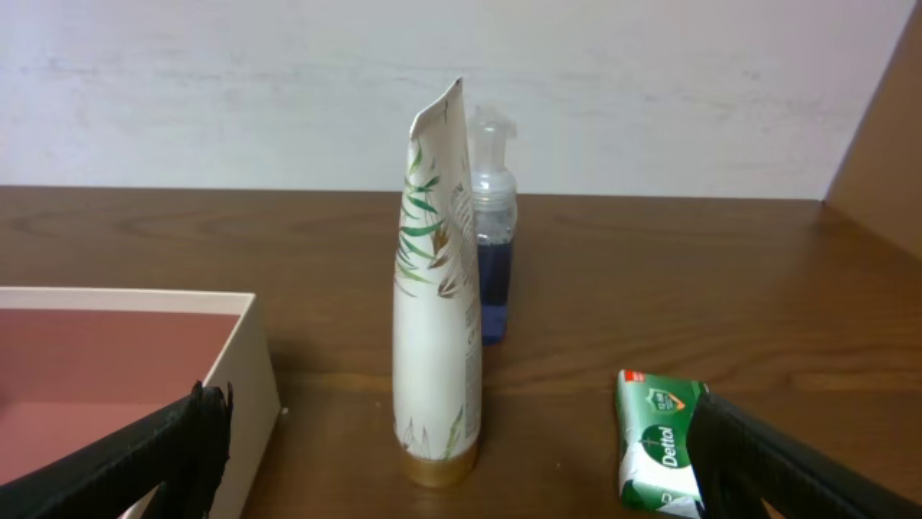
### If you slide a sheet of paper up over the printed photo from its bottom edge, which of the white leaf-printed tube or the green Dettol soap gets hidden first? Format: JSON
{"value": "the green Dettol soap"}

### Imagine looking back at the camera from the far side of the scene. Would the green Dettol soap be on your left or right compared to the white leaf-printed tube? Format: JSON
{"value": "left"}

### In the camera image, which way should you move to go from the white leaf-printed tube toward the green Dettol soap, right or left? Format: JSON
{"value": "right"}

### If a horizontal line swept up the image from its bottom edge, which would it touch first, the white leaf-printed tube or the green Dettol soap? Format: JSON
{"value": "the green Dettol soap"}

